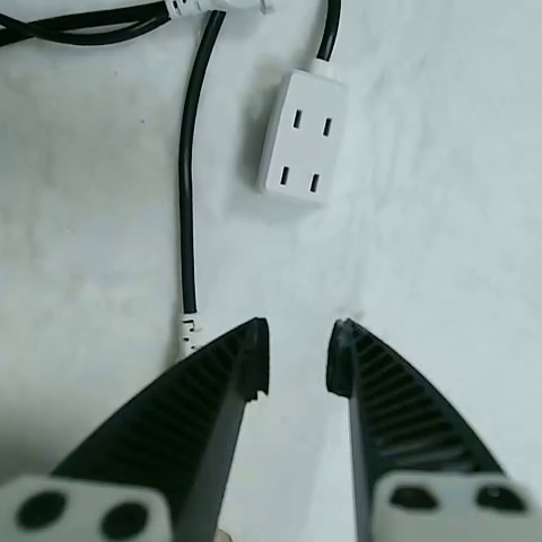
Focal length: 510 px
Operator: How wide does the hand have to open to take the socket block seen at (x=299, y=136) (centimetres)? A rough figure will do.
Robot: 3 centimetres
